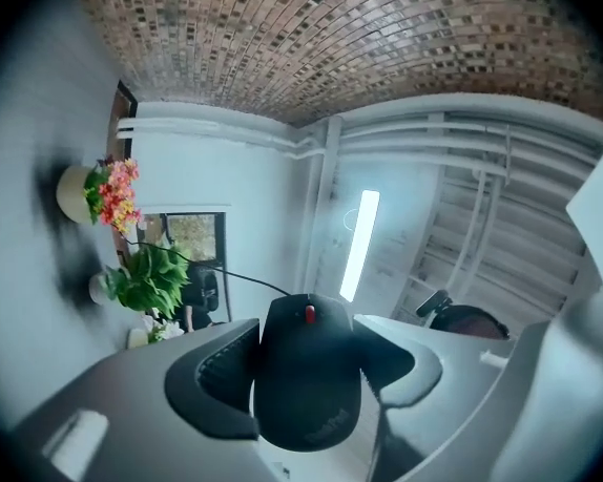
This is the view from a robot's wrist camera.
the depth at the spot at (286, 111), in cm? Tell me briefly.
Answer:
The camera sees the spot at (286, 111) at a depth of 169.5 cm.
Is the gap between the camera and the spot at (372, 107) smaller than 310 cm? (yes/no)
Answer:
Yes.
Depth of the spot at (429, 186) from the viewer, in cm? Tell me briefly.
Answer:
From the viewpoint of this photo, the spot at (429, 186) is 116.4 cm away.
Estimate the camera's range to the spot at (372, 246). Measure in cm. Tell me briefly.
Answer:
The spot at (372, 246) is at a depth of 198.3 cm.
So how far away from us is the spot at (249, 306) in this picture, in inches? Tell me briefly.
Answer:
From the viewpoint of this photo, the spot at (249, 306) is 114.6 in away.
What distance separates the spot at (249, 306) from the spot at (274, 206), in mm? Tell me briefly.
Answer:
The real-world distance between the spot at (249, 306) and the spot at (274, 206) is approximately 1979 mm.
